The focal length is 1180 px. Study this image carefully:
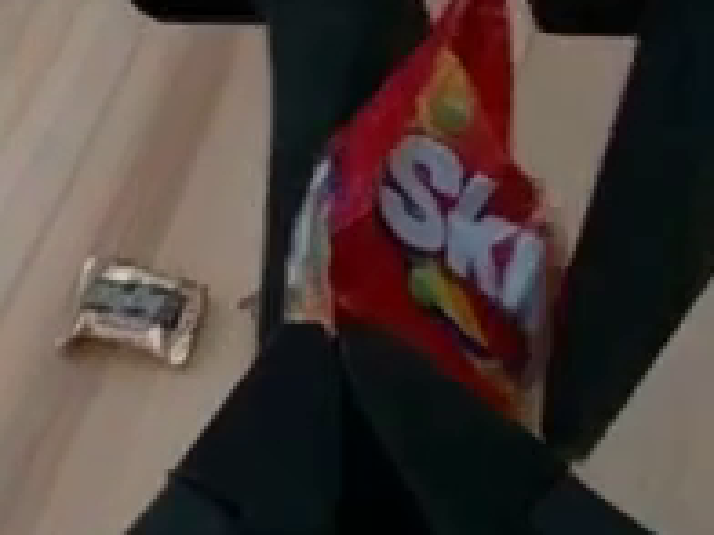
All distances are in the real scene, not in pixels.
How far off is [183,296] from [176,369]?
2.4cm

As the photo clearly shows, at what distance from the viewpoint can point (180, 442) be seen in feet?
1.197

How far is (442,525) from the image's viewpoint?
0.231ft

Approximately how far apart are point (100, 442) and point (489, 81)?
10.43 inches

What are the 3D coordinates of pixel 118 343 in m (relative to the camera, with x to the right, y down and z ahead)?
(-0.080, 0.026, 0.391)

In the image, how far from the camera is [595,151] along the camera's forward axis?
40.0 centimetres

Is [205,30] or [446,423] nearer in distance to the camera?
[446,423]

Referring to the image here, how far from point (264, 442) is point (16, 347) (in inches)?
13.36

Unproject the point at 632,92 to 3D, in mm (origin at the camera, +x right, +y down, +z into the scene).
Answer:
(32, -21, 145)

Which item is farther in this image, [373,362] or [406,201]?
[406,201]

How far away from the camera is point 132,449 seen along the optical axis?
36.6 centimetres

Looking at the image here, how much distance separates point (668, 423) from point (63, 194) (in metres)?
0.233

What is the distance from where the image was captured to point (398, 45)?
177mm

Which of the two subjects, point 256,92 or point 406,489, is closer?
point 406,489

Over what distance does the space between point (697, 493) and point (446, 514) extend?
26.9 cm

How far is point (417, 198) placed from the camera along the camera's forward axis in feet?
0.417

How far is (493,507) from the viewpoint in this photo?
0.072 meters

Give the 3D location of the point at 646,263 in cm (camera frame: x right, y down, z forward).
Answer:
(3.2, -0.1, 14.0)

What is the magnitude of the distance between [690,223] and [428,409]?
0.217ft

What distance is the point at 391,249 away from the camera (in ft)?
0.406

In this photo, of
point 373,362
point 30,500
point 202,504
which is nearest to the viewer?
point 202,504

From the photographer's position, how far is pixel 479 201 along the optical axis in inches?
5.23

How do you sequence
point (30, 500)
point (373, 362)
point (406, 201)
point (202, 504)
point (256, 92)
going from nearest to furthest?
point (202, 504) → point (373, 362) → point (406, 201) → point (30, 500) → point (256, 92)
